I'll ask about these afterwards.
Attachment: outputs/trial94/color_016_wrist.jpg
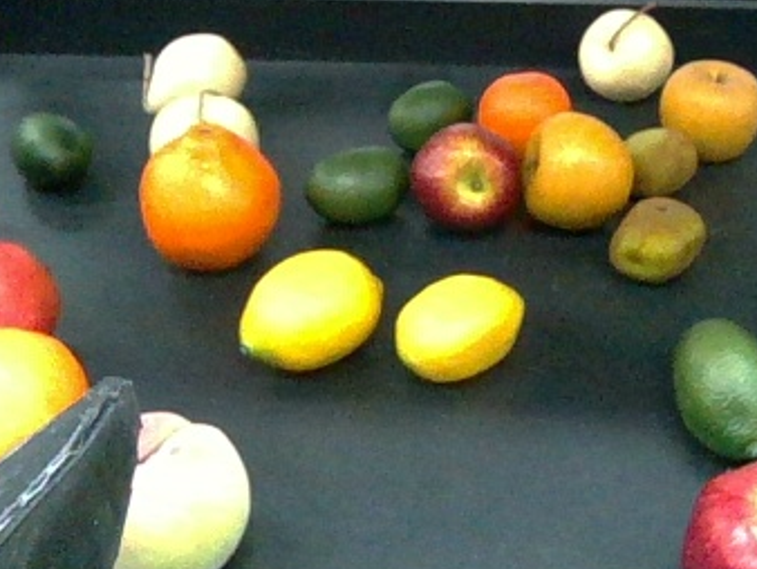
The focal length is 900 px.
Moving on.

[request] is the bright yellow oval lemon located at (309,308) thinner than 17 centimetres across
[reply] yes
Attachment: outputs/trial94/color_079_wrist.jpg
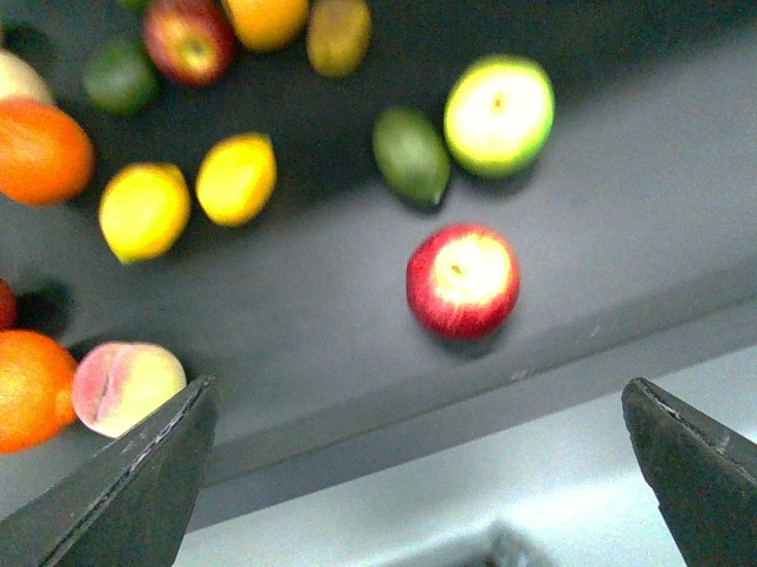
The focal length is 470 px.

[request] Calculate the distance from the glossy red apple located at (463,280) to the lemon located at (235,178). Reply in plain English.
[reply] Close to 21.2 centimetres.
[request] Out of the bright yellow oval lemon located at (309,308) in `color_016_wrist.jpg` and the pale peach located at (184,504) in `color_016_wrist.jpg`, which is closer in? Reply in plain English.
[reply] It's the pale peach.
